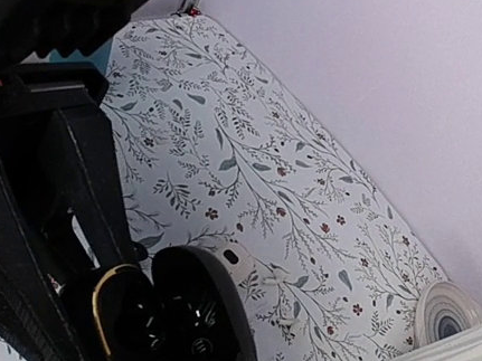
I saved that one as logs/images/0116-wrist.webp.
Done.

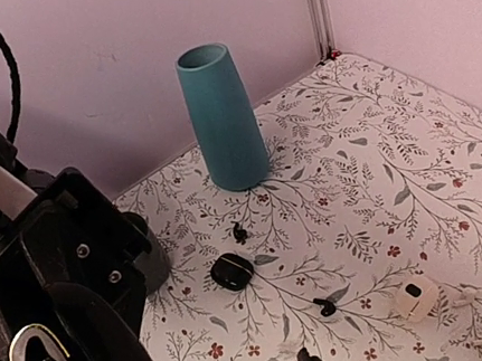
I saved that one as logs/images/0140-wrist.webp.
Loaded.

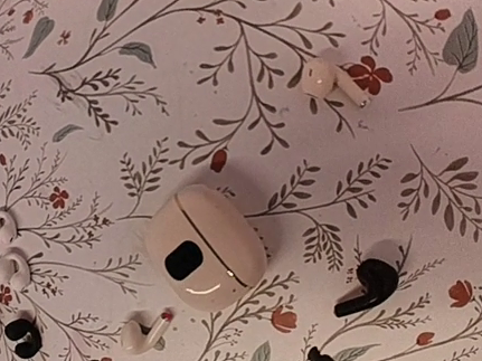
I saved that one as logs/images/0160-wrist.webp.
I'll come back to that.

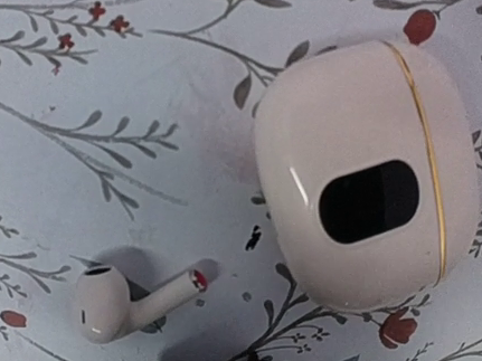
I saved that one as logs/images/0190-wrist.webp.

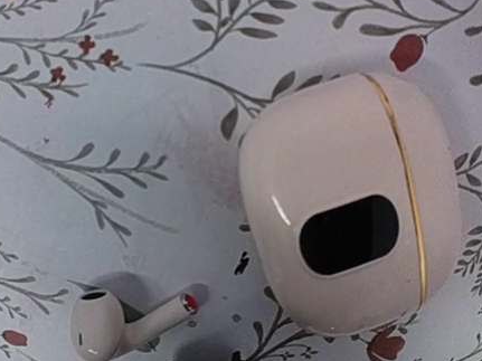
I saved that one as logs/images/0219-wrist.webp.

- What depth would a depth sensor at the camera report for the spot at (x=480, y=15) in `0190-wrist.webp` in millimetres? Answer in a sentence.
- The depth of the spot at (x=480, y=15) in `0190-wrist.webp` is 83 millimetres.
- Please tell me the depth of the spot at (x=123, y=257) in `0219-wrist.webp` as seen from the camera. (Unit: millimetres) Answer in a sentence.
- The spot at (x=123, y=257) in `0219-wrist.webp` is at a depth of 87 millimetres.
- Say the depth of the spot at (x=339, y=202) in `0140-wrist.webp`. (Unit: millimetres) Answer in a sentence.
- The range from the camera to the spot at (x=339, y=202) in `0140-wrist.webp` is 526 millimetres.
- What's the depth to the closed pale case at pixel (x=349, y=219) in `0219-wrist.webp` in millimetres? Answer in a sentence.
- From the look of it, the closed pale case at pixel (x=349, y=219) in `0219-wrist.webp` is 65 millimetres from the camera.
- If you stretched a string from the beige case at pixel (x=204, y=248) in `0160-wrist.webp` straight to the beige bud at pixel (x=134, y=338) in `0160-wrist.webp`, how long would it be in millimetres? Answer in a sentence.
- A string stretched from the beige case at pixel (x=204, y=248) in `0160-wrist.webp` to the beige bud at pixel (x=134, y=338) in `0160-wrist.webp` would measure 67 millimetres.
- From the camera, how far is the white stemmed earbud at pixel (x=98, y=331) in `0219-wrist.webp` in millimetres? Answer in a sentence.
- The picture puts the white stemmed earbud at pixel (x=98, y=331) in `0219-wrist.webp` at a depth of 78 millimetres.
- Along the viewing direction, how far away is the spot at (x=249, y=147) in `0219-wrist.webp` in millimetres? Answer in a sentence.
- The camera is separated from the spot at (x=249, y=147) in `0219-wrist.webp` by 70 millimetres.
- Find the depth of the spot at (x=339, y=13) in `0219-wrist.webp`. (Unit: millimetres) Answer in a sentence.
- The range from the camera to the spot at (x=339, y=13) in `0219-wrist.webp` is 82 millimetres.
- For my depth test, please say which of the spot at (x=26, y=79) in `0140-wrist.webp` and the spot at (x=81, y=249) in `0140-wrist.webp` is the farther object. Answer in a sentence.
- Between the spot at (x=26, y=79) in `0140-wrist.webp` and the spot at (x=81, y=249) in `0140-wrist.webp`, the greater distance from the camera belongs to the spot at (x=26, y=79) in `0140-wrist.webp`.
